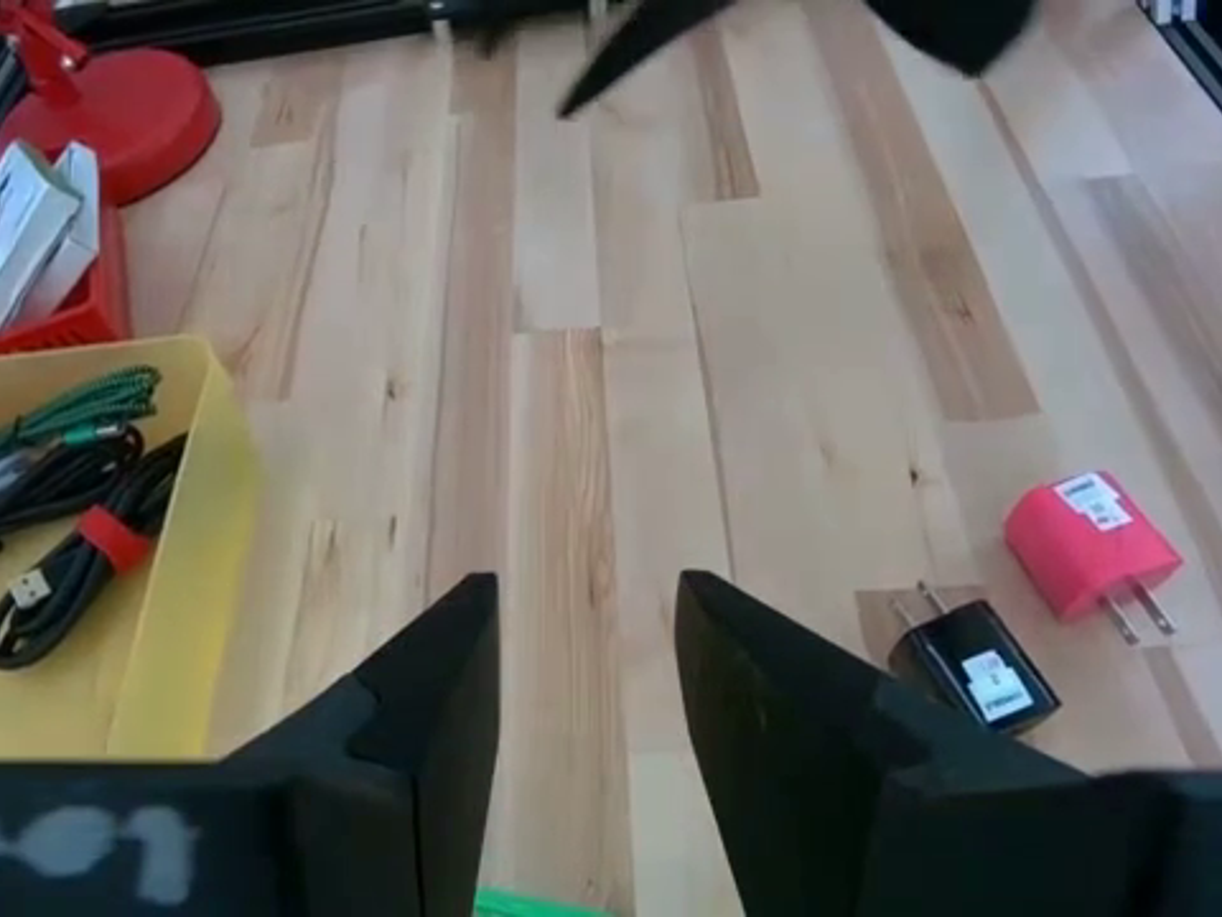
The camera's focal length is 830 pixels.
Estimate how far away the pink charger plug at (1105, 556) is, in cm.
26.6
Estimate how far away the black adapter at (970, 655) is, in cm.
27.2
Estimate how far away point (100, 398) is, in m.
0.353
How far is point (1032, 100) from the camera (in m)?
0.445
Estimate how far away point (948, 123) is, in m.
0.445
